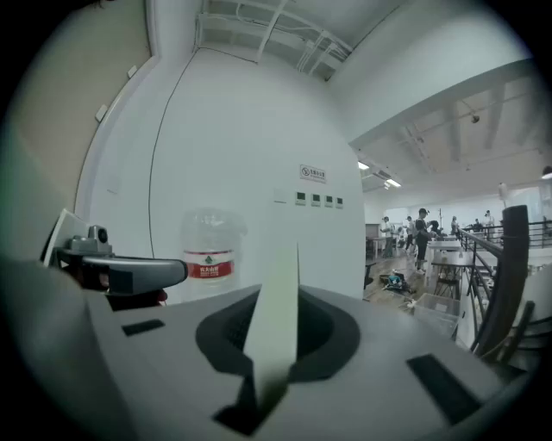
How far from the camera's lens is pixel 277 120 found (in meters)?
0.847

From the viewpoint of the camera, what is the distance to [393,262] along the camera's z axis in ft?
11.436

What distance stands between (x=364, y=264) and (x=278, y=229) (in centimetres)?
103.5

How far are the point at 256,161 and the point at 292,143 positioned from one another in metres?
0.344

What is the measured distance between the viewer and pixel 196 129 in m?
0.609

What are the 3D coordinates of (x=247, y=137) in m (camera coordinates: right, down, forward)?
(-0.210, -0.550, 0.750)

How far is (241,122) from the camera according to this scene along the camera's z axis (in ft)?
2.400

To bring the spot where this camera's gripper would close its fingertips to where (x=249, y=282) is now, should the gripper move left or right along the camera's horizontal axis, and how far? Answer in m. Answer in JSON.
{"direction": "left", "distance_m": 0.171}

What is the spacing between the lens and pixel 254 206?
750 millimetres

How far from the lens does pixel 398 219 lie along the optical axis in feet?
12.661

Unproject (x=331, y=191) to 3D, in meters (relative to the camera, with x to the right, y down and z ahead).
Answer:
(0.425, -0.244, 1.011)

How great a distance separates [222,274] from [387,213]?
5.889m

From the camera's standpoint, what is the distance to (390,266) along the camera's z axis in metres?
3.330

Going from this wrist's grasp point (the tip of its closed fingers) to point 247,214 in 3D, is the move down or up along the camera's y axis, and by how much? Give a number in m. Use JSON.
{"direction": "up", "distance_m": 0.094}

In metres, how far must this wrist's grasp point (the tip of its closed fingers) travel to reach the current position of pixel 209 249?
0.412

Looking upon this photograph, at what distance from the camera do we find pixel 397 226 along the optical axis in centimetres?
389.3

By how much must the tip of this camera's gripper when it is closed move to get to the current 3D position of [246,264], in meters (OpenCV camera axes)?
(-0.187, 0.198, 0.603)

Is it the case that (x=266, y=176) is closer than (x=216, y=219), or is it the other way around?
(x=216, y=219)

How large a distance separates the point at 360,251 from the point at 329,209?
56.4 centimetres

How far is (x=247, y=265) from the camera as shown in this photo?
2.334 feet

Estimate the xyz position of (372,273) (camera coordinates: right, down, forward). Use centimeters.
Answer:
(250.9, 142.8, 295.9)

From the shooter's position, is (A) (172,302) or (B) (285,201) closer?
(A) (172,302)

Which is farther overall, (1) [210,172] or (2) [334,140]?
(2) [334,140]

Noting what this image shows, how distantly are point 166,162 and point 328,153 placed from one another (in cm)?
118.8

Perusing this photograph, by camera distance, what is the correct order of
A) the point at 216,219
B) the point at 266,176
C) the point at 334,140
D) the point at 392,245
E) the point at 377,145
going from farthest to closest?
the point at 392,245
the point at 377,145
the point at 334,140
the point at 266,176
the point at 216,219

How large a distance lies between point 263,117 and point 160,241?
103.3 centimetres

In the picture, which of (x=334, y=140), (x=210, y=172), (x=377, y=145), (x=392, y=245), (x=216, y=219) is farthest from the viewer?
(x=392, y=245)
